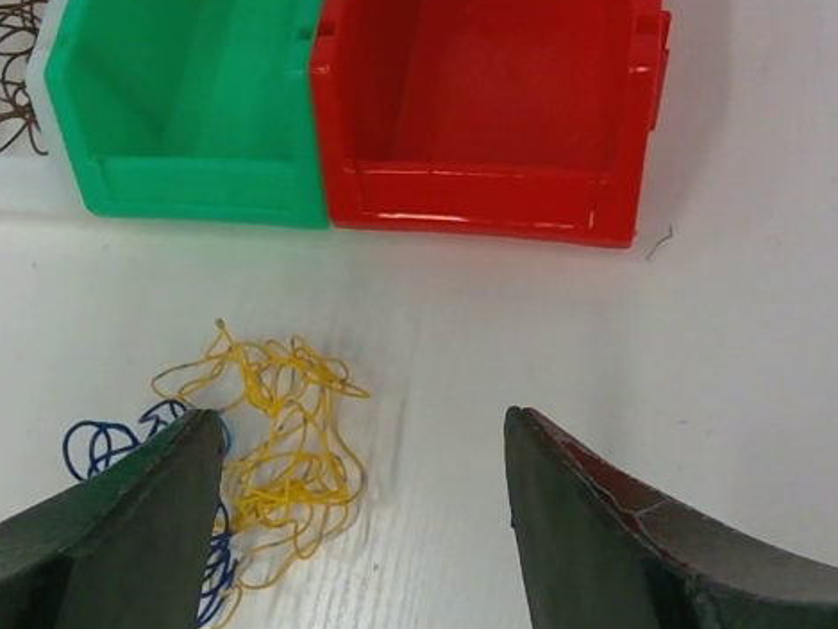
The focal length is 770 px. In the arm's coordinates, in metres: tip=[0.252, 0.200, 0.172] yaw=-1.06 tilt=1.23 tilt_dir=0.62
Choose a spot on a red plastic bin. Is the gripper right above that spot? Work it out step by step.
Red plastic bin: at (494, 29)
Spot straight below the gripper: (489, 509)
Error right in the image ≈ 0.015 m
Error up in the image ≈ 0.217 m
Image right, in the arm's axes = (cos(yaw), sin(yaw)) = (cos(-1.06), sin(-1.06)) = (0.489, -0.872)
Image up, in the arm's axes = (-sin(yaw), cos(yaw)) = (0.872, 0.489)
Move = error right · image right + error up · image up = 0.015 · (0.489, -0.872) + 0.217 · (0.872, 0.489) = (0.197, 0.093) m
New position = tip + move = (0.252, 0.200) + (0.197, 0.093) = (0.449, 0.293) m
Length of the move = √(0.197² + 0.093²) = 0.218 m
Lined up (within 0.02 m)? 0.218 ≥ 0.02, so no
